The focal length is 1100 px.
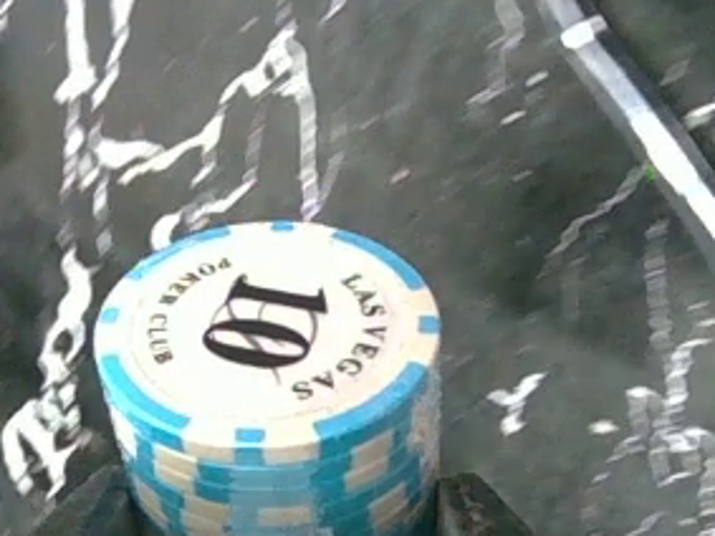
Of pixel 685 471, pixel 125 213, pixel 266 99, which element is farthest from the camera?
pixel 125 213

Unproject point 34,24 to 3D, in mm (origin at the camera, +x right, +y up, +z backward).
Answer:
(-83, 62, -284)

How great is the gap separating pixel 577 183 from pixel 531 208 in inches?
0.45

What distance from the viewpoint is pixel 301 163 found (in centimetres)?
25.0

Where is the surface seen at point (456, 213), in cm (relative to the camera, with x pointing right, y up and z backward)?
(2.0, 1.1, -23.1)

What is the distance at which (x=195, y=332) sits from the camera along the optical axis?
12.5 cm

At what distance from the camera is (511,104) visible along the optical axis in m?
0.22

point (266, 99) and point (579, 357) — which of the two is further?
point (266, 99)

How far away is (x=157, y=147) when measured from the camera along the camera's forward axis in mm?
273

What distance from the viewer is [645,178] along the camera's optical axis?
0.21 m

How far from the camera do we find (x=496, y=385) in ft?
0.78

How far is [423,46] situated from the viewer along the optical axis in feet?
0.74

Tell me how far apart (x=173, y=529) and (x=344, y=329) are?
0.03m

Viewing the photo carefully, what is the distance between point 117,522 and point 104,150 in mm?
175

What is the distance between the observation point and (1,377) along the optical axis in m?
0.34

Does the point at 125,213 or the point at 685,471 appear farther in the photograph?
the point at 125,213

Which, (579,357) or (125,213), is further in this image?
(125,213)

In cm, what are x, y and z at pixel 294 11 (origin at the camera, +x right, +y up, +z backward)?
(-1.4, 5.4, -24.0)

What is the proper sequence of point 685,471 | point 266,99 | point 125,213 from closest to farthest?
point 685,471, point 266,99, point 125,213

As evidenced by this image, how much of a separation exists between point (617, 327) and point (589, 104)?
0.04 meters

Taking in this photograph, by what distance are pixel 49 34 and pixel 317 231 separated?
16.9 cm

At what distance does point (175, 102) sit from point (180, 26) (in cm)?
1.8

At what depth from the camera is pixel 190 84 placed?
0.859 feet
